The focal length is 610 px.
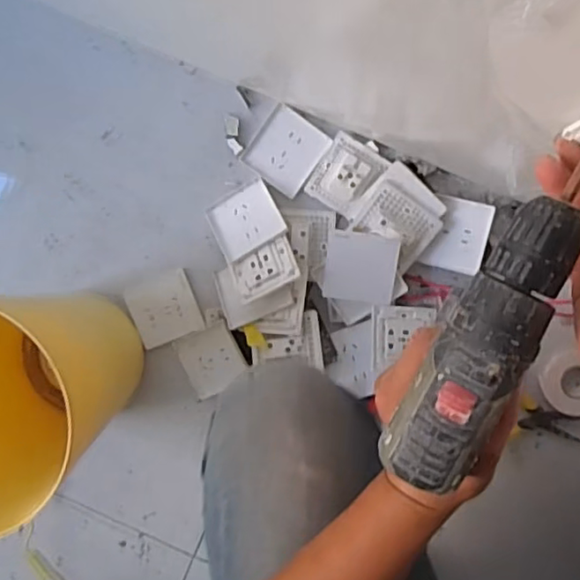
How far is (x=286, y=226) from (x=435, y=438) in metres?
0.447

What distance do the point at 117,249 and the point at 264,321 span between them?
8.79 inches

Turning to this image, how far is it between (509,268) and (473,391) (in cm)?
6.7

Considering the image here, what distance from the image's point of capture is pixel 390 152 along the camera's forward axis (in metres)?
0.742

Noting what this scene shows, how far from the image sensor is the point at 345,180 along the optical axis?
73.4 centimetres

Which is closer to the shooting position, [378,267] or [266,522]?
[266,522]

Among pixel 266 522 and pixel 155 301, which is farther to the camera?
pixel 155 301

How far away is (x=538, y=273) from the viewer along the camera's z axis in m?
0.310

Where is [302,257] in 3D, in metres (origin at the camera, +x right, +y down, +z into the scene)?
(0.016, -0.040, 0.749)

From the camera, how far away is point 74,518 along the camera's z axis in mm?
837

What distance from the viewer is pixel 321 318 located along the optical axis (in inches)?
30.16

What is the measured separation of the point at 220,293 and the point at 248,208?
0.370 ft

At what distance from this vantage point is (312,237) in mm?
752

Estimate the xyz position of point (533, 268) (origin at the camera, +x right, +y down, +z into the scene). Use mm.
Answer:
(125, -11, 311)

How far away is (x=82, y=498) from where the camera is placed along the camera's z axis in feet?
2.741

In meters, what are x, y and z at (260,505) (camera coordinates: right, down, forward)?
(-0.022, 0.162, 0.456)

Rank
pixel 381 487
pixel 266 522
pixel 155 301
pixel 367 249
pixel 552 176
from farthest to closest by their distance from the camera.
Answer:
pixel 155 301, pixel 367 249, pixel 266 522, pixel 381 487, pixel 552 176

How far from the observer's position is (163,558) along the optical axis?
0.839 meters

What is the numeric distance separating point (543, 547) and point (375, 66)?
64.4 cm

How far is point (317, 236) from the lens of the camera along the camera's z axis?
2.472ft

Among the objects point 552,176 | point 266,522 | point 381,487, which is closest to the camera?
point 552,176

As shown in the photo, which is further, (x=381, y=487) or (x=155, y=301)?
(x=155, y=301)

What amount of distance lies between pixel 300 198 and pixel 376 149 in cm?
11.2
